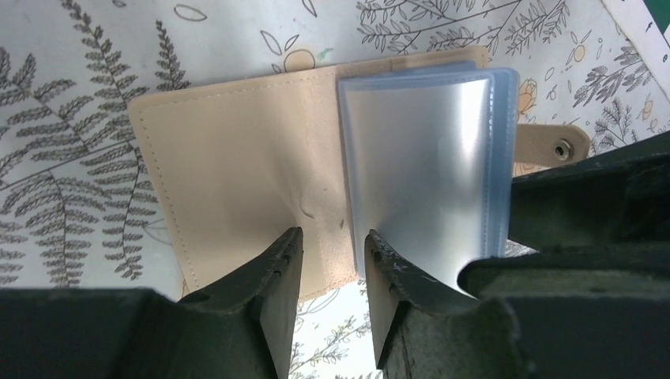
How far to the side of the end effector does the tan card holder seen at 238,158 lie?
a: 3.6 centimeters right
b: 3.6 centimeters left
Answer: b
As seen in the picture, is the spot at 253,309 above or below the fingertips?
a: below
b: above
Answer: a
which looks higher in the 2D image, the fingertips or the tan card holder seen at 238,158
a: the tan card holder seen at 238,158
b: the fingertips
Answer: a
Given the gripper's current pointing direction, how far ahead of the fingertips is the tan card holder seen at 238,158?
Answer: 1.2 centimeters
